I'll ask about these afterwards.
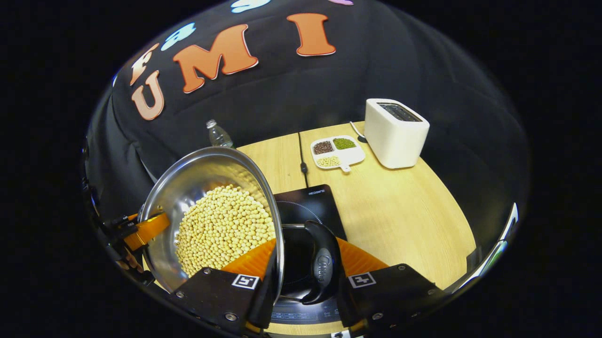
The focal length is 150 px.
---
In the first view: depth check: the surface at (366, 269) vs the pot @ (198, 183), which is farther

pot @ (198, 183)

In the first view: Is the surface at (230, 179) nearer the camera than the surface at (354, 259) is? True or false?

False

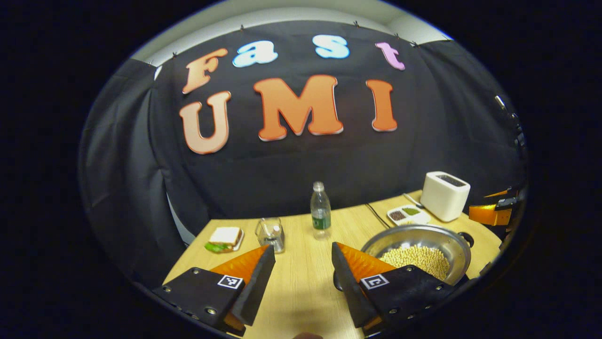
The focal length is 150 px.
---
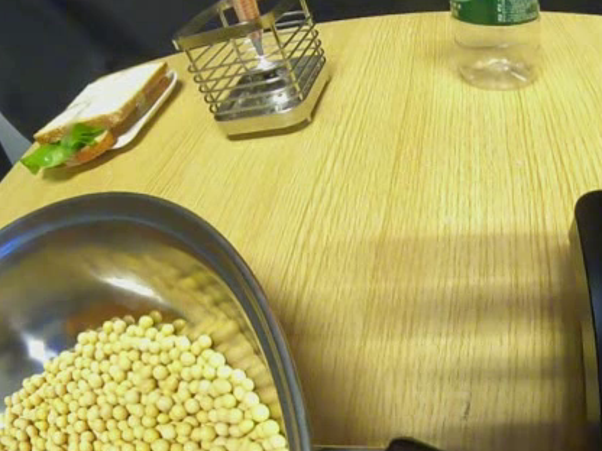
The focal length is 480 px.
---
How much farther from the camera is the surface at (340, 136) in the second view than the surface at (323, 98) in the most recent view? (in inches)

8.3

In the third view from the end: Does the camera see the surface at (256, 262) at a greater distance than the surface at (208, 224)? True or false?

False

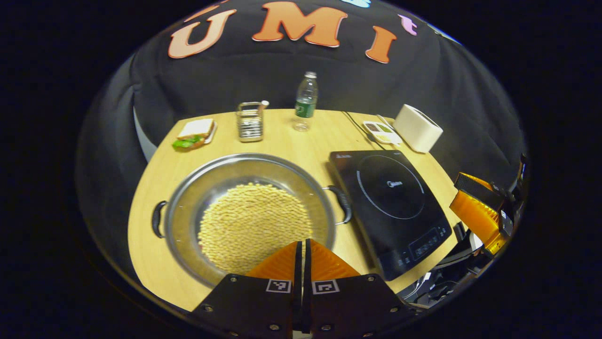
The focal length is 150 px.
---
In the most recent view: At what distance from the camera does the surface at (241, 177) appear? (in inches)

11.4

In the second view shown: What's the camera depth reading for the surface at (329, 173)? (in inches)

25.2

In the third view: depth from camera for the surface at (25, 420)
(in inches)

8.1

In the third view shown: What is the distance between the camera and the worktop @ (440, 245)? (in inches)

9.1

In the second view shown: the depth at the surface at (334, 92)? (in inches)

20.1

